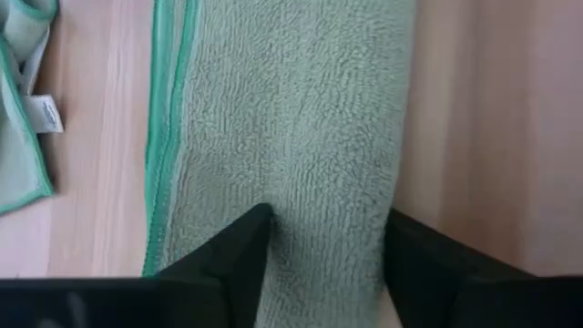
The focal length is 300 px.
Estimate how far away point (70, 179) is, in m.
0.188
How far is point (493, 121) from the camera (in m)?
0.086
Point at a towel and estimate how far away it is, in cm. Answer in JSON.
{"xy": [280, 72], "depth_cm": 10.6}
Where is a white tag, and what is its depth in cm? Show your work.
Location: (39, 107)
Endpoints: (35, 96), (49, 132)
Size in the image = √((49 - 35)² + (132 - 96)²) = 39 px
True size ≈ 2.4 cm
Distance = focal length × true size / size in the image = 300 × 2.4 / 39 = 18.5 cm
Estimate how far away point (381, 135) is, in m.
0.092
